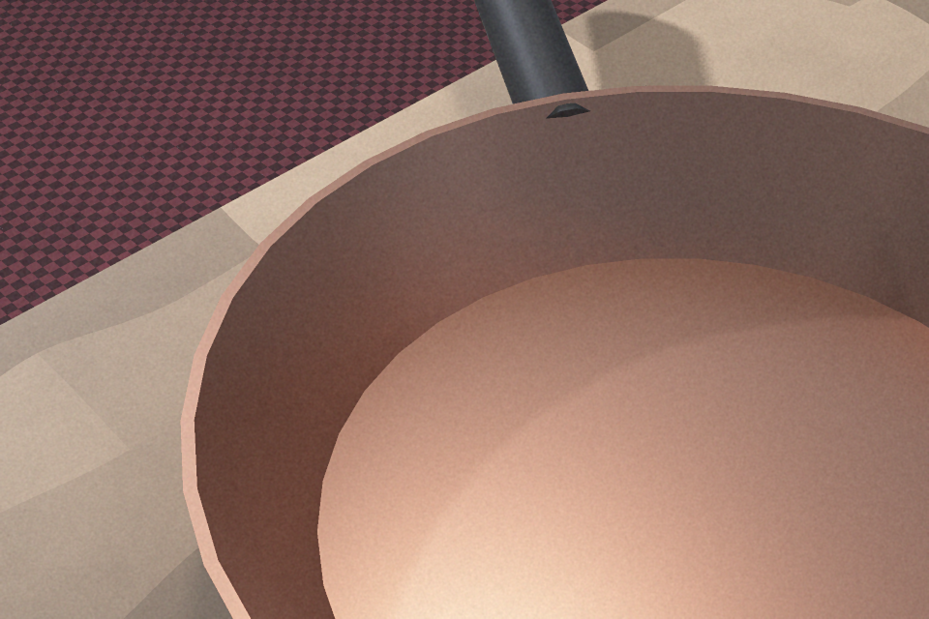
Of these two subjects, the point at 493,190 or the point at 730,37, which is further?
the point at 730,37

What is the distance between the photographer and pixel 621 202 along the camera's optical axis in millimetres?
442

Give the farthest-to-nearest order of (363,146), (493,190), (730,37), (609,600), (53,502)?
(730,37), (363,146), (493,190), (53,502), (609,600)

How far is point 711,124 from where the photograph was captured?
43.7cm

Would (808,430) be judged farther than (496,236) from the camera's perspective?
No

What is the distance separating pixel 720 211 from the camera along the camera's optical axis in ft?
1.449

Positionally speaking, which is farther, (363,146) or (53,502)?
(363,146)

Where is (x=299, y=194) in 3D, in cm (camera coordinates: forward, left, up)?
(47.7, 5.1, 3.5)

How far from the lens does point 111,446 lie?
0.400m

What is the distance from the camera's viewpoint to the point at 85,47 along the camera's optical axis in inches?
70.71

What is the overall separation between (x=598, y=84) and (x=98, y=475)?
220 mm

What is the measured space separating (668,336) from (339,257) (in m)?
0.092

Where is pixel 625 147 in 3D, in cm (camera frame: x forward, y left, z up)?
(43.9, -4.5, 4.6)

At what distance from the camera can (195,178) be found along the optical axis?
160.9 cm

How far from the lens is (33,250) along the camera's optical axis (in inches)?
60.10

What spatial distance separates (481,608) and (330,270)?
99 millimetres

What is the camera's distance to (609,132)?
43.7 centimetres

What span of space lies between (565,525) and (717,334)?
0.262 feet

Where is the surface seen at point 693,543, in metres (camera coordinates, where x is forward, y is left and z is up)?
(0.369, -0.054, -0.055)

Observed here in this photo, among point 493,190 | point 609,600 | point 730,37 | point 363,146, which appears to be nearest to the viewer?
point 609,600

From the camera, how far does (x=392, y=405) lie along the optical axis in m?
0.404

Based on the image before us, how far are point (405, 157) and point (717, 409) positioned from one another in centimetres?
10.6

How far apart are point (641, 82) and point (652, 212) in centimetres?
9.0
